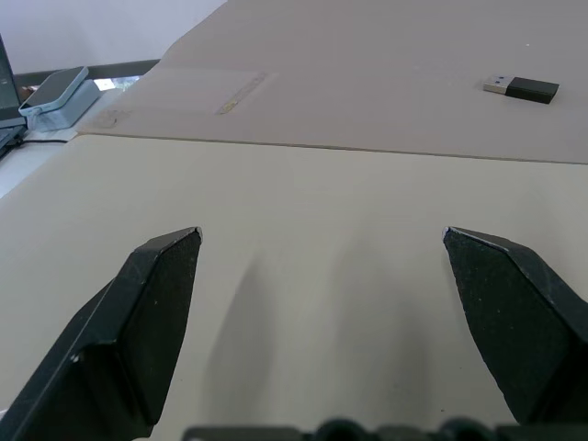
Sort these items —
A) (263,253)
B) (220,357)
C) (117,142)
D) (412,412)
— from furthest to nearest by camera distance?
(117,142) > (263,253) > (220,357) > (412,412)

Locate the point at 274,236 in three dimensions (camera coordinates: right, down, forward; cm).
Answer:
(-0.8, 0.7, 14.9)

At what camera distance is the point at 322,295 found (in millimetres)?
125

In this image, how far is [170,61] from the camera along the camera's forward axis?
1.109ft

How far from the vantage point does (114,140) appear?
9.14 inches

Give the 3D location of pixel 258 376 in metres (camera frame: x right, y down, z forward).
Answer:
(-0.011, 0.047, 0.109)

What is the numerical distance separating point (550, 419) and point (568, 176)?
120 millimetres

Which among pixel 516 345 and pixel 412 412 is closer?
pixel 516 345

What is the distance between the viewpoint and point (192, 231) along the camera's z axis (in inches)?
3.91

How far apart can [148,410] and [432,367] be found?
0.239 ft

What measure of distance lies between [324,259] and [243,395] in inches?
2.13

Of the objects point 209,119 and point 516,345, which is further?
point 209,119

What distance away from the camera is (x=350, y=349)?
110 mm

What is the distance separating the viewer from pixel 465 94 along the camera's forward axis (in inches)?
8.31

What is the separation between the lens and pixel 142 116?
25.4 cm

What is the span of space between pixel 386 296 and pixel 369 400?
33 millimetres

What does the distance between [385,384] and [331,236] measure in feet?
0.196

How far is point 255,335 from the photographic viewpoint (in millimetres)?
119

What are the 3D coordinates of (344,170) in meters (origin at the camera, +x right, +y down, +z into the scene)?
(0.024, -0.024, 0.174)

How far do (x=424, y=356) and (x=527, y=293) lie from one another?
4.2 cm

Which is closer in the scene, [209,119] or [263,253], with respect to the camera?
[263,253]

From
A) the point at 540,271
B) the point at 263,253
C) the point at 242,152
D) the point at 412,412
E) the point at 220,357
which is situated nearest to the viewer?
the point at 540,271

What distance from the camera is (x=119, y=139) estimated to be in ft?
0.762
